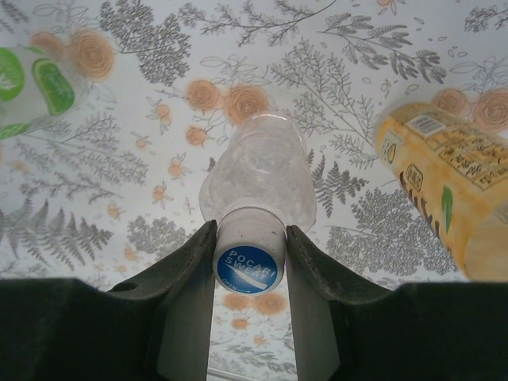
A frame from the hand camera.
the white cap, width
I need it in cm.

roughly 2.7cm

Which is further into the scene, the white cap or the yellow-orange labelled bottle?

the yellow-orange labelled bottle

